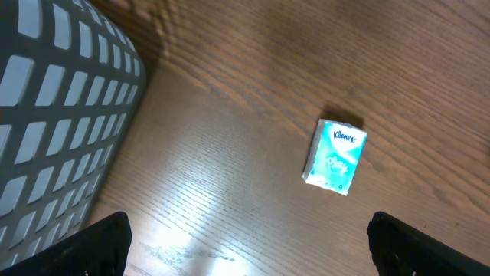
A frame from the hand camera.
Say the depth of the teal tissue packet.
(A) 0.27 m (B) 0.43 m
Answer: (A)
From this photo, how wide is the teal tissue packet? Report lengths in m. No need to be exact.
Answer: 0.06 m
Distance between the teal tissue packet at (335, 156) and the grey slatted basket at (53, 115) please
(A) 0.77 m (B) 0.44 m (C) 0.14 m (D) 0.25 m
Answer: (D)
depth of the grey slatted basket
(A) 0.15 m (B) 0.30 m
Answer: (A)
